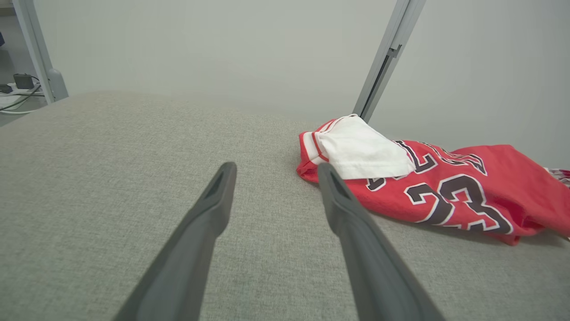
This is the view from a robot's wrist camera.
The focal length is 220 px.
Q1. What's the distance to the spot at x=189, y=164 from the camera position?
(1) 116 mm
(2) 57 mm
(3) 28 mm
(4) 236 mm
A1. (4) 236 mm

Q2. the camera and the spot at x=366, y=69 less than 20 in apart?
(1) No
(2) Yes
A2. (1) No

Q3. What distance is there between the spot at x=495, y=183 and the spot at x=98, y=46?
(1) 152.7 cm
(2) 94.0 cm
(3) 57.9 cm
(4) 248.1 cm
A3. (2) 94.0 cm

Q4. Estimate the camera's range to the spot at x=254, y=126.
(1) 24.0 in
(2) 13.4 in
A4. (2) 13.4 in

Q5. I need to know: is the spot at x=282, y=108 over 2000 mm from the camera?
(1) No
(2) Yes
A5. (1) No

